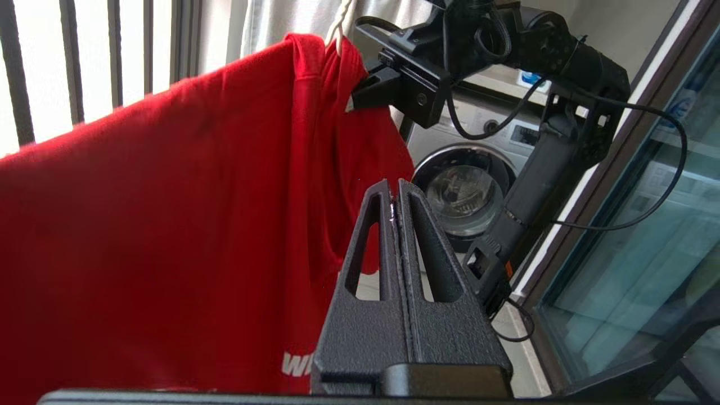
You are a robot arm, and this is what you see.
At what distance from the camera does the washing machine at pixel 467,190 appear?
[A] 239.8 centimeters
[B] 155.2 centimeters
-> B
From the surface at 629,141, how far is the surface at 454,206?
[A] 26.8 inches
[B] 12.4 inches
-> A
